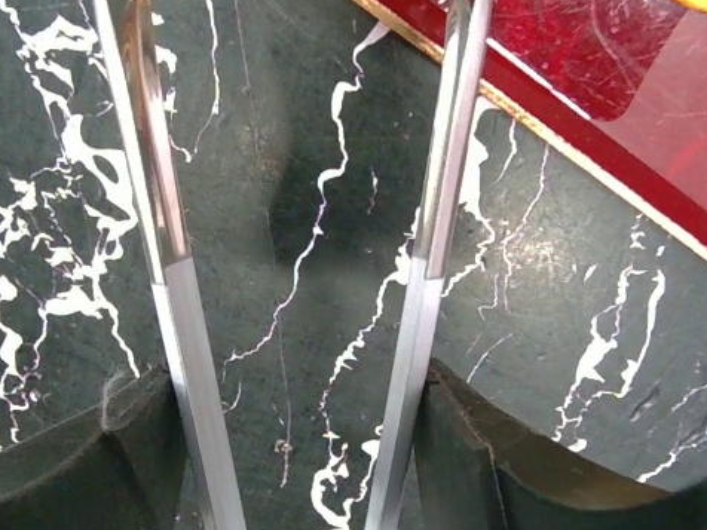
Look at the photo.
Q1. Which is closer to the camera if you compare pixel (694, 438) and pixel (3, 18)?
A1. pixel (3, 18)

Q2. Estimate the camera's range to pixel (375, 296).
A2. 0.199 m

Q3. In this picture, how far from the camera is pixel (357, 360)?
A3. 0.209 m

Q4. Pixel (167, 391) is how far from pixel (694, 438)?
A4. 0.177 m

Q5. What's the straight distance from pixel (3, 18) over to pixel (339, 161)?
A5. 0.099 m

Q6. If you measured from the camera, would pixel (339, 161) or pixel (167, 391) be closer?
A6. pixel (167, 391)

